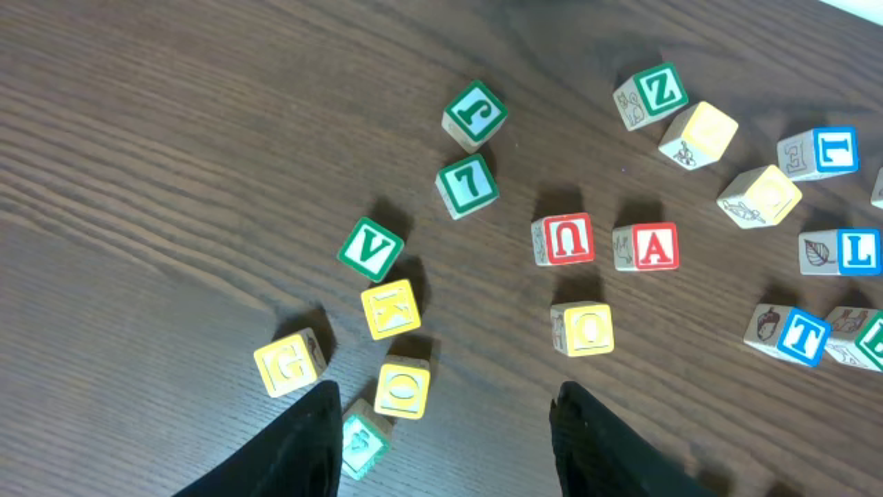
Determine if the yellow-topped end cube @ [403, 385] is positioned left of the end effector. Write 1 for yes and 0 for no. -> 1
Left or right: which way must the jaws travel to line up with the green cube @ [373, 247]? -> Left.
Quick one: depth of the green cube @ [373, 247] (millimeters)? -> 270 millimeters.
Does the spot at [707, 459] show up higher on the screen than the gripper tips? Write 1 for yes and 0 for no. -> 0.
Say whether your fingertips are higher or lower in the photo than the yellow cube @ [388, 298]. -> Lower.
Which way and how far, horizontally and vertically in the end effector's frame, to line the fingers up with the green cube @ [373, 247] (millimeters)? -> 42 millimeters left, 46 millimeters down.
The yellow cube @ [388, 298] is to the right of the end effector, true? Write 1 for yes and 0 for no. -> 0
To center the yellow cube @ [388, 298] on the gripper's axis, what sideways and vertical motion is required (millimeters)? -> 33 millimeters left, 73 millimeters down.
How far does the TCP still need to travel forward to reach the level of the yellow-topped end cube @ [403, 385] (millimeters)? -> 134 millimeters.
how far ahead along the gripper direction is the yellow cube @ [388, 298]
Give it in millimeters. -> 158 millimeters.
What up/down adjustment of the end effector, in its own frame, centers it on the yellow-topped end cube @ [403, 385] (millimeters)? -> 119 millimeters down.
